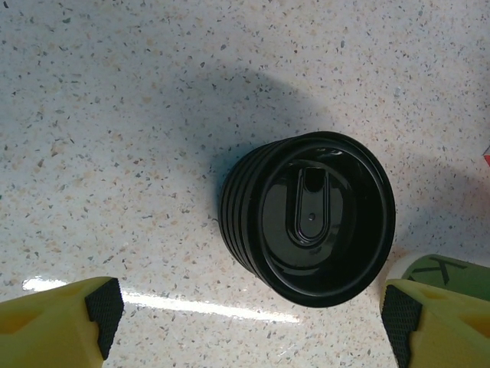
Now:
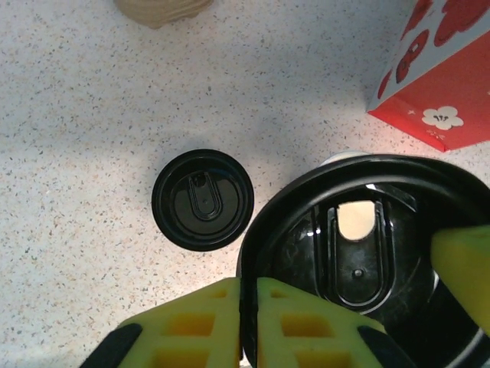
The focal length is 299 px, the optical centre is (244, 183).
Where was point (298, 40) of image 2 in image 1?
[454, 34]
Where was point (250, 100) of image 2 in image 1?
[382, 83]
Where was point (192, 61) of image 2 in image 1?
out of view
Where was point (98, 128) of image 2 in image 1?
[175, 25]
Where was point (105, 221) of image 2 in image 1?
[138, 176]
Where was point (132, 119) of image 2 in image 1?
[230, 37]
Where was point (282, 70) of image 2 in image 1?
[426, 64]
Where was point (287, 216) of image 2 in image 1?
moved
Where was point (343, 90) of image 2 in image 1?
[473, 118]
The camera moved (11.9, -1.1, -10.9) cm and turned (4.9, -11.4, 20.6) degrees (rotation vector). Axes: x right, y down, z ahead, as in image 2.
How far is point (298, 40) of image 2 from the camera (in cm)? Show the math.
In image 1: (454, 34)
Lens distortion: small
With the camera's turn undone = (454, 34) rotated by (-4.9, 11.4, -20.6) degrees = (468, -36)
Parallax in x = 468 - 298 = 170 px
Pixels from centre = 468 - 244 = 224 px
Depth = (focal length × move right - pixels from centre × move ahead) / parallax = (299 × 11.9 - 224 × (-10.9)) / 170 = (3558.1 - (-2441.6)) / 170 = 5999.7 / 170 = 35.3 cm
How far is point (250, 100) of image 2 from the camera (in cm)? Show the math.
In image 1: (382, 83)
Lens distortion: small
With the camera's turn undone = (382, 83) rotated by (-4.9, 11.4, -20.6) degrees = (410, 46)
Parallax in x = 410 - 250 = 160 px
Pixels from centre = 410 - 244 = 166 px
Depth = (focal length × move right - pixels from centre × move ahead) / parallax = (299 × 11.9 - 166 × (-10.9)) / 160 = (3558.1 - (-1809.4)) / 160 = 5367.5 / 160 = 33.5 cm
